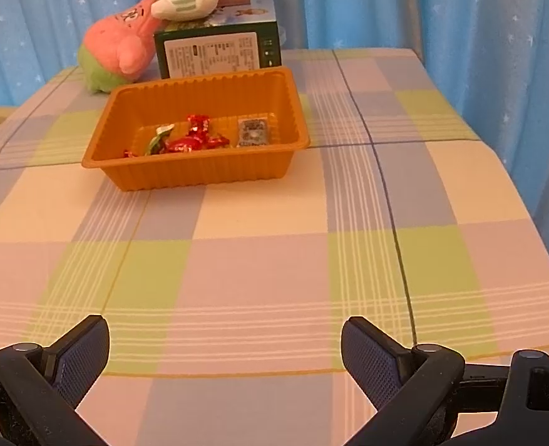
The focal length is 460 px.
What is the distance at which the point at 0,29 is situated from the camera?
4.077 feet

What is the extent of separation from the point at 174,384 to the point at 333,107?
0.51 m

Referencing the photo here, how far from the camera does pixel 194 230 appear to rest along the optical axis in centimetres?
51.8

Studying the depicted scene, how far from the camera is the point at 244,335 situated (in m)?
0.40

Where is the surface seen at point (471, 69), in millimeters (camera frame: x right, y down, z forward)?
(470, -353, 991)

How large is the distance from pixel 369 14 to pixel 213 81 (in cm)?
51.1

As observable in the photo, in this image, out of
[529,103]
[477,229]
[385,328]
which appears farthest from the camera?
[529,103]

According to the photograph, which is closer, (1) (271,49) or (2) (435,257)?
(2) (435,257)

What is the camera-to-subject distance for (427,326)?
15.64 inches

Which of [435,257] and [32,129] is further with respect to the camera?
[32,129]

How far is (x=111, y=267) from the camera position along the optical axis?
478 millimetres

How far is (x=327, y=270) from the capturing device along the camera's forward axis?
0.46m

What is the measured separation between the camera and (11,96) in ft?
4.64

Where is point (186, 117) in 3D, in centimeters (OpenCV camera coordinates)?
(-13.2, -16.1, 69.6)

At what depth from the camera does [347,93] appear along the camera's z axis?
0.76 metres

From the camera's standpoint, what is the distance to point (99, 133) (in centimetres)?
57.5

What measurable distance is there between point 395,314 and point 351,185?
20.2 centimetres

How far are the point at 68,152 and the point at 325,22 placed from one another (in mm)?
662

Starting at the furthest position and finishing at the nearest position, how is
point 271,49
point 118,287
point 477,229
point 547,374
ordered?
point 271,49
point 477,229
point 118,287
point 547,374

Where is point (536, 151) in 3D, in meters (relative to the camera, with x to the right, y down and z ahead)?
(0.666, -0.172, 1.041)

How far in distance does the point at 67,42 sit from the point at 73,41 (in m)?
0.03

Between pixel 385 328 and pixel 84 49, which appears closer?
pixel 385 328

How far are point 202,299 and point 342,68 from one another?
0.58m
